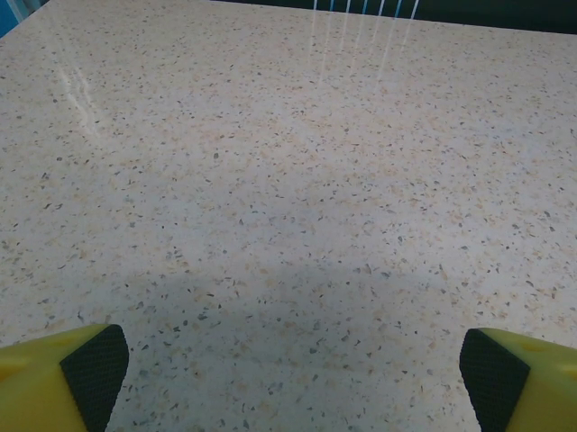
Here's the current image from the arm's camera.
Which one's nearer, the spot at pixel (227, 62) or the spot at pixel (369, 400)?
Pretty sure it's the spot at pixel (369, 400).
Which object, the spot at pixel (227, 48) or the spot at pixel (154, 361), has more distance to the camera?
It would be the spot at pixel (227, 48).
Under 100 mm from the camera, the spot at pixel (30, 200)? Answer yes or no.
No.
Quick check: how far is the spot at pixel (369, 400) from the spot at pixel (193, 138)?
My estimate is 191 mm.
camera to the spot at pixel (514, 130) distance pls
The camera is 267 mm from the spot at pixel (514, 130).
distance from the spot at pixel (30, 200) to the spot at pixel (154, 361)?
128 mm or so.
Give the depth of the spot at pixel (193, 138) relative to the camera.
I'd say 242 mm.
